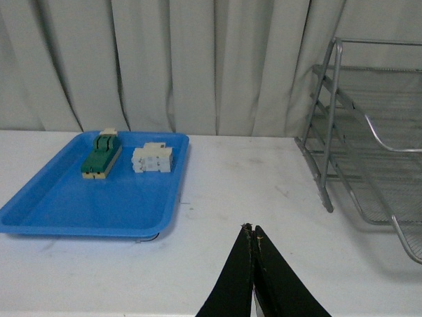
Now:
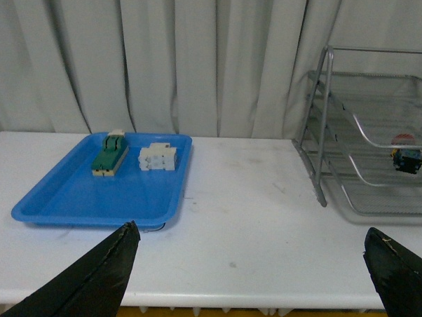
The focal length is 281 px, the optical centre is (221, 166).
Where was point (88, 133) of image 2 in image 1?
[79, 131]
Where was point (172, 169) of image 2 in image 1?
[168, 171]
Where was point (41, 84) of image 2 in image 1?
[27, 80]
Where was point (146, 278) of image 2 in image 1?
[138, 296]
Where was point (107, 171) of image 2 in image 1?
[98, 174]
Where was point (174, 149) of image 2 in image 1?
[169, 149]
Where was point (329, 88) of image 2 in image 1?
[336, 83]
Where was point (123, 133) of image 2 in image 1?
[115, 132]
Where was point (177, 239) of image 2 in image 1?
[171, 250]
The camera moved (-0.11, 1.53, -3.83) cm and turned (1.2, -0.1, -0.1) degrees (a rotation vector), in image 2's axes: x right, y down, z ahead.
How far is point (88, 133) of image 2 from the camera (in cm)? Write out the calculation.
Match in image 1: (79, 131)
Lens distortion: small
With the camera's turn undone = (79, 131) rotated by (-1.2, 0.1, 0.1) degrees = (80, 137)
Disparity in x = 80 - 88 = -8 px, too small to triangulate
Estimated depth ≈ 74.0 cm
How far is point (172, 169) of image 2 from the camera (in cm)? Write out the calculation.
Match in image 1: (168, 171)
Lens distortion: small
With the camera's turn undone = (168, 171) rotated by (-1.2, 0.1, 0.1) degrees = (168, 177)
Disparity in y = 177 - 169 = 8 px, too small to triangulate
Estimated depth ≈ 60.0 cm
